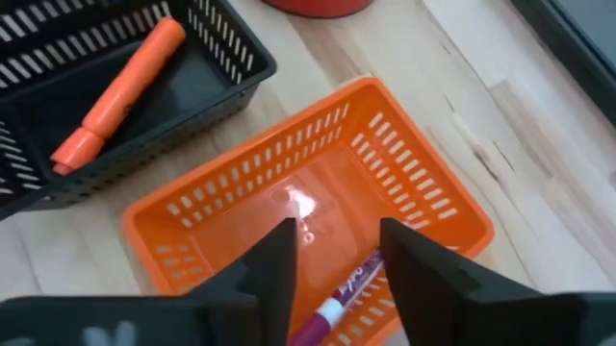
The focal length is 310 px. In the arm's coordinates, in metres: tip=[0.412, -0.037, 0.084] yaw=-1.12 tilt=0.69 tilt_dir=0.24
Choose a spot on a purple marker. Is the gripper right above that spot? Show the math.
Purple marker: pixel (339, 298)
Going straight down, the gripper lands at: (299, 249)
Offset right in the picture ~ 0.018 m
Offset up in the picture ~ -0.028 m
Picture right, in the arm's axes = (cos(yaw), sin(yaw)) = (cos(-1.12), sin(-1.12)) = (0.436, -0.900)
Picture up, in the arm's axes = (-sin(yaw), cos(yaw)) = (0.900, 0.436)
Move = offset right * picture right + offset up * picture up = 0.018 * (0.436, -0.900) + (-0.028) * (0.900, 0.436) = (-0.017, -0.028) m
New position = tip + move = (0.412, -0.037) + (-0.017, -0.028) = (0.395, -0.065) m
Distance to move = sqrt((-0.017)**2 + (-0.028)**2) = 0.033 m
Lined up (within 0.02 m)? 0.033 >= 0.02, so no
